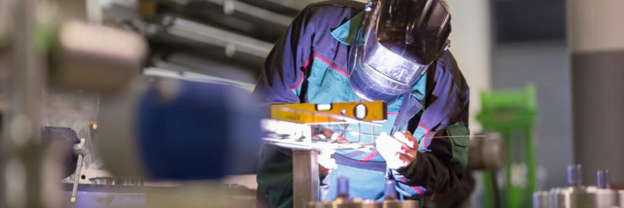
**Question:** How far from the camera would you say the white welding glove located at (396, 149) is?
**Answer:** Roughly 3.56 m

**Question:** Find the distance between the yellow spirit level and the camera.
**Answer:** Roughly 3.37 m

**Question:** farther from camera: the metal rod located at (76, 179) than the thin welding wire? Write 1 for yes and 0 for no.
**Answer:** 0

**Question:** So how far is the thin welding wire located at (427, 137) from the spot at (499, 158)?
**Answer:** Roughly 1.02 m

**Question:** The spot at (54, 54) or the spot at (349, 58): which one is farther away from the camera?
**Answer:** The spot at (349, 58)

